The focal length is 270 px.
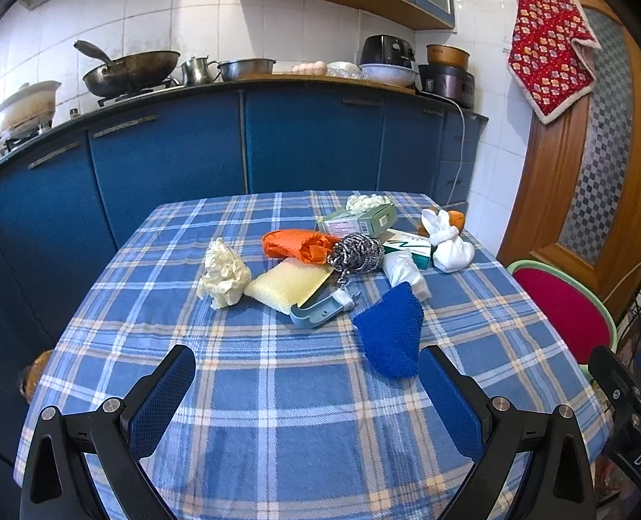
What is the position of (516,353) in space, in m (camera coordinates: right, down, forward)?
(0.190, 0.086, 0.193)

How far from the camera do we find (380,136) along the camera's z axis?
32.06 inches

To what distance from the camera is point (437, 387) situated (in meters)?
0.09

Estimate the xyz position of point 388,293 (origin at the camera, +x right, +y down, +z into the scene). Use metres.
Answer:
(0.059, 0.028, 0.223)

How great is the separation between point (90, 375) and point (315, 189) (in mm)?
736

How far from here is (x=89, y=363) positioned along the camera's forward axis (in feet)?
0.55

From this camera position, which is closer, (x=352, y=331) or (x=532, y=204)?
(x=352, y=331)

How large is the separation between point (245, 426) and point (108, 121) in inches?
24.97

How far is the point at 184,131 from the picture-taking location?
0.51m

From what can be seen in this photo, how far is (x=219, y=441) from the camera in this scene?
137 millimetres

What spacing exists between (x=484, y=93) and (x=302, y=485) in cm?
163.1

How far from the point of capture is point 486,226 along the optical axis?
131.0 centimetres

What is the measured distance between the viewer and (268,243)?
28.5 centimetres

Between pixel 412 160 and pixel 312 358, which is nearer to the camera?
pixel 312 358

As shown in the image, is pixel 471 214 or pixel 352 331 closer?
pixel 352 331

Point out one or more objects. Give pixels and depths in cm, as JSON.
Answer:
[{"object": "knotted white bag", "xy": [449, 245], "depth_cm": 29.3}, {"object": "plaid-covered counter", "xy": [272, 428], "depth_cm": 15.0}, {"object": "blue knit cloth", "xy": [391, 336], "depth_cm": 18.0}, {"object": "steel scourer", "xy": [355, 254], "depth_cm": 26.3}, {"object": "crumpled paper wad", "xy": [223, 273], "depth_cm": 21.9}, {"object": "orange cloth", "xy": [298, 244], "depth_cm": 26.2}]

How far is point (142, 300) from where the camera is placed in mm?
246

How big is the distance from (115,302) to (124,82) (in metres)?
0.66
